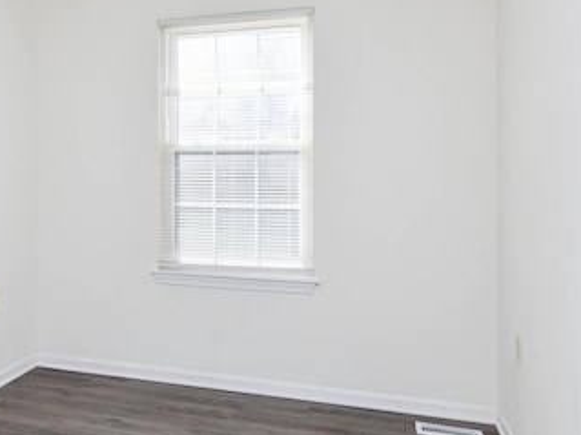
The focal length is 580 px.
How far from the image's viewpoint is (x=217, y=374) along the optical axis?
3.40 m

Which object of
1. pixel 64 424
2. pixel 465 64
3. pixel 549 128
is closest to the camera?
pixel 549 128

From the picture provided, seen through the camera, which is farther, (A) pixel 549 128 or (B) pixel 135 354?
(B) pixel 135 354

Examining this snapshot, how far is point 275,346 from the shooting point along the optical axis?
3349 millimetres

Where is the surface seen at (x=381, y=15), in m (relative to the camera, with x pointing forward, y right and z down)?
(3.30, 0.44, -1.03)

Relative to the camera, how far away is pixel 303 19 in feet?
11.1

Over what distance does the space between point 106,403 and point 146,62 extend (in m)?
2.00

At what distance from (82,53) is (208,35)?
31.4 inches

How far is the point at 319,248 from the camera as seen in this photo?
10.9 ft

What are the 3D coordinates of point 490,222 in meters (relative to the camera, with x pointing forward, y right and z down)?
(3.20, 0.98, 0.04)

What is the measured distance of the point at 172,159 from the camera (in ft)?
11.4

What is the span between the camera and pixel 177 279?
3.43 m

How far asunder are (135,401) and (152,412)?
185 mm

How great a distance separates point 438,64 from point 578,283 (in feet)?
5.44

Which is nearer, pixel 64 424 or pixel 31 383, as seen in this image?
pixel 64 424

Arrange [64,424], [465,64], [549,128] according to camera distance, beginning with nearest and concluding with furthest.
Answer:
[549,128]
[64,424]
[465,64]

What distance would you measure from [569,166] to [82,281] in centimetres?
269

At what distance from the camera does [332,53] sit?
10.9 ft

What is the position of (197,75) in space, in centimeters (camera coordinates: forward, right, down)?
(346, -56, -82)

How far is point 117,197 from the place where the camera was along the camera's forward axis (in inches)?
137

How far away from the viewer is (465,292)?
3.21m

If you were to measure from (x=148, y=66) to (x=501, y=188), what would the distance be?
2039 millimetres

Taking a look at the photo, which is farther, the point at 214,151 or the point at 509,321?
the point at 214,151
